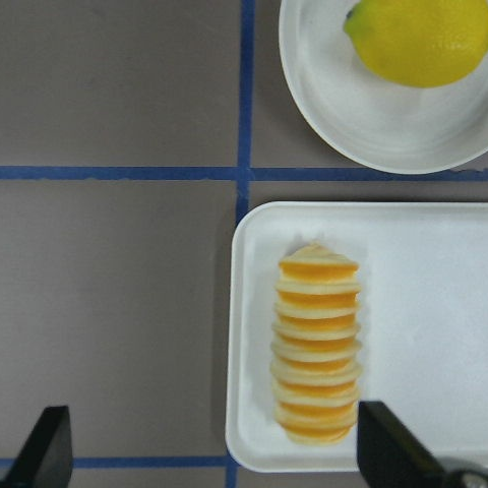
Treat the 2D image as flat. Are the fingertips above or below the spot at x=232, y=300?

Below.

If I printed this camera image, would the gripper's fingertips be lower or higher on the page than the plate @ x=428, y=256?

Lower.

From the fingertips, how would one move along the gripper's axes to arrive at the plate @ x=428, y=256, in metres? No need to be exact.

Right by 0.19 m, then up by 0.03 m, then forward by 0.22 m.

